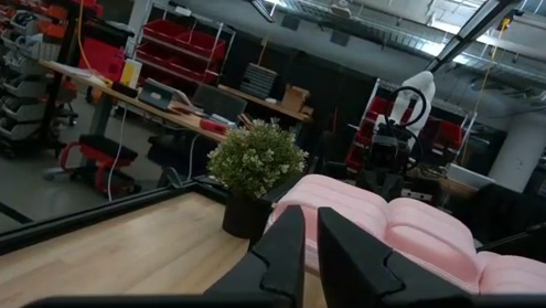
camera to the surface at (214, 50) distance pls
Roughly 186.2 inches from the viewpoint.
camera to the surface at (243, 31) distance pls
Roughly 197.7 inches from the viewpoint.
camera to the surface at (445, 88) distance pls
Roughly 191.9 inches from the viewpoint.
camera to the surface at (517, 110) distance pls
Roughly 183.7 inches from the viewpoint.
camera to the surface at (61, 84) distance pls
Roughly 114.2 inches from the viewpoint.
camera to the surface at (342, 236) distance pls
Roughly 3.2 inches from the viewpoint.
